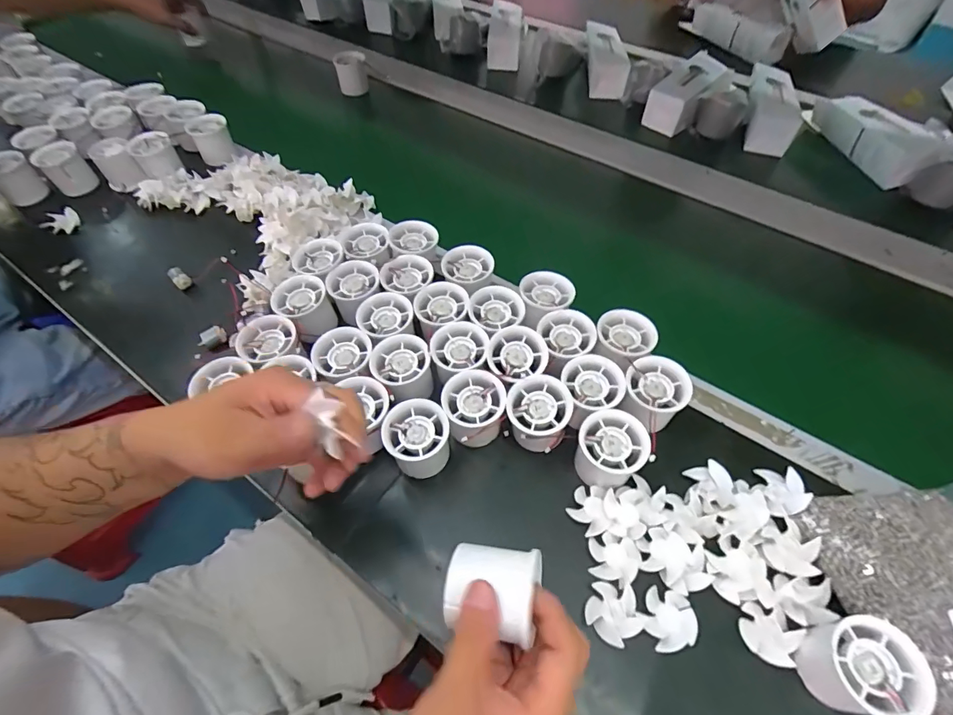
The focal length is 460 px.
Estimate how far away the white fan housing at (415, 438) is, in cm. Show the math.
Endpoints: (415, 398), (415, 479)
Actual span ≈ 7.5 cm
Span in the image = 479 - 398 = 81 px
Distance = focal length × actual span / span in the image = 460 × 7.5 / 81 = 42.6 cm
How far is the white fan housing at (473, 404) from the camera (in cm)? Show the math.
Endpoints: (473, 369), (473, 448)
Actual span ≈ 7.4 cm
Span in the image = 448 - 369 = 79 px
Distance = focal length × actual span / span in the image = 460 × 7.4 / 79 = 43.1 cm
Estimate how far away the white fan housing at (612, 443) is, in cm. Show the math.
Endpoints: (612, 409), (612, 487)
Actual span ≈ 6.9 cm
Span in the image = 487 - 409 = 78 px
Distance = focal length × actual span / span in the image = 460 × 6.9 / 78 = 40.7 cm
